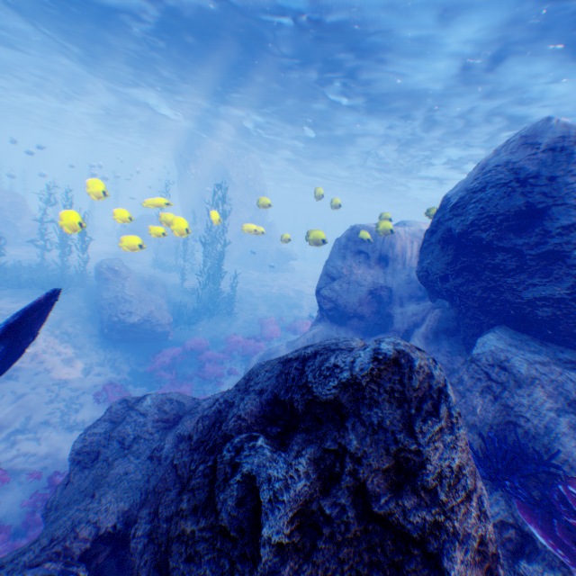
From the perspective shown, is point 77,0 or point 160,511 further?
point 77,0

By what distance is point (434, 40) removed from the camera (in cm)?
972

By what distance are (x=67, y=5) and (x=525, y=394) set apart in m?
19.5

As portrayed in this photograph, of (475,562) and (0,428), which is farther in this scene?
(0,428)

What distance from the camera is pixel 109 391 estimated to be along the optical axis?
11.4 metres

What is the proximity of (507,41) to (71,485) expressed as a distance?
51.7ft

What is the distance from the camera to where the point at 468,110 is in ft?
45.5

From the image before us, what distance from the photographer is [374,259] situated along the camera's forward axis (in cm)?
1009

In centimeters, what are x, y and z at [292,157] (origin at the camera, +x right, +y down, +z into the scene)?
(43, -1396, 3070)

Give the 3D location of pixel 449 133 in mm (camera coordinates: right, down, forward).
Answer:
(9527, -9103, 16984)

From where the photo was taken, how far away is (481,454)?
395 centimetres

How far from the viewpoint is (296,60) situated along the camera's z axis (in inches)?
491

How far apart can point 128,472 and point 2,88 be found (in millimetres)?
37832

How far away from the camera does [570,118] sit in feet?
42.2

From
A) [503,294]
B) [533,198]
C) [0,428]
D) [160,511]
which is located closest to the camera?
[160,511]

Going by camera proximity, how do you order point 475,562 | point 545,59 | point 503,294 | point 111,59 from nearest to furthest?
point 475,562, point 503,294, point 545,59, point 111,59

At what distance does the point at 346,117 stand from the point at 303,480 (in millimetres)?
19778

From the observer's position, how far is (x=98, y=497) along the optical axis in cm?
368

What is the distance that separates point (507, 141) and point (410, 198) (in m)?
41.3

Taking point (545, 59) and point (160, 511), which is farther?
point (545, 59)

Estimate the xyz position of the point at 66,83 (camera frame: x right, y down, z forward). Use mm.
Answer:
(-16201, -14952, 21031)

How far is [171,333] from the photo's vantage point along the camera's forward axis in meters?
16.6

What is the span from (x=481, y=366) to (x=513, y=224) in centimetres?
252
